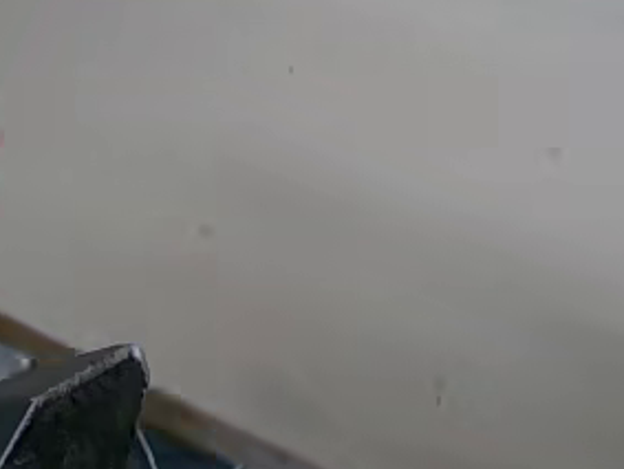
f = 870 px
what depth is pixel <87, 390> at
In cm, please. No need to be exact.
8 cm.

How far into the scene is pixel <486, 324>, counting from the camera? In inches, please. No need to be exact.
6 in.

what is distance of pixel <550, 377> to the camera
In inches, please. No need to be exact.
5 in.

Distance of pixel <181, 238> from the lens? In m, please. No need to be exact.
0.17 m.

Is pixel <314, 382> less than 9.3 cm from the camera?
No.

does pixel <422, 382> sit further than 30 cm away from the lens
No.

